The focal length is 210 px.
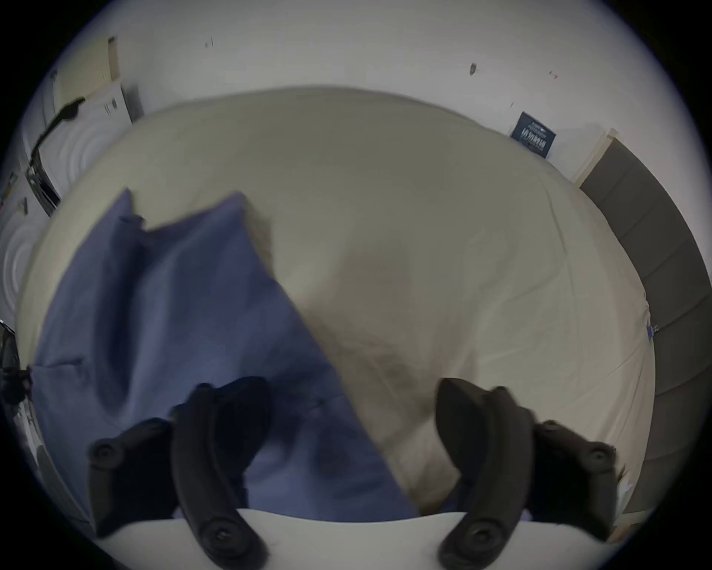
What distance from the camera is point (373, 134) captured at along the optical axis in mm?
240

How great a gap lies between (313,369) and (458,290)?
106 millimetres

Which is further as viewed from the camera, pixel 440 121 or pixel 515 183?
pixel 440 121

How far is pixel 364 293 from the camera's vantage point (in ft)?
0.41

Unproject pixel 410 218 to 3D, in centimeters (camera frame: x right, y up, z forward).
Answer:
(4.4, 5.5, 16.1)

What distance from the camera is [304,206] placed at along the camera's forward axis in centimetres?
15.5

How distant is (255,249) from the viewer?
0.13 metres

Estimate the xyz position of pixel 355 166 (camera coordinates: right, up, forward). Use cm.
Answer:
(-0.1, 12.1, 19.1)

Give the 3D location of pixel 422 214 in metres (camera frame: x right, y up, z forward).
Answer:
(0.056, 0.060, 0.166)

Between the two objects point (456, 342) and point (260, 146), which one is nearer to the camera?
point (456, 342)

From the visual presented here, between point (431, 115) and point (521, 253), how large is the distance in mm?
413

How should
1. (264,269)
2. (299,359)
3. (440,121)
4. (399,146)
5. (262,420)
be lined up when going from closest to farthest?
(262,420) → (299,359) → (264,269) → (399,146) → (440,121)

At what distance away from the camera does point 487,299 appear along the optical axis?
0.13 m

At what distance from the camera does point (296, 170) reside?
0.18 meters

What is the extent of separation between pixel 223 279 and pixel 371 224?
112mm

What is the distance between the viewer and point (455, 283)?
0.14 metres

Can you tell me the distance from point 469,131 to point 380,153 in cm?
33.1

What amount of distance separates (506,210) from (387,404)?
0.24 metres

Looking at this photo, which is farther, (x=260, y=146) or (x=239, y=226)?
(x=260, y=146)

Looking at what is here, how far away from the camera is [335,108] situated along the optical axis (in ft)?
0.98

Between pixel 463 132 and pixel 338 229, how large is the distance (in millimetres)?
411

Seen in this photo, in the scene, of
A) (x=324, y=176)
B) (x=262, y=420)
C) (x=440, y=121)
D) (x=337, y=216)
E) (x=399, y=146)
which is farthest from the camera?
(x=440, y=121)

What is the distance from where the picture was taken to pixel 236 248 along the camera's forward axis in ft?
0.43
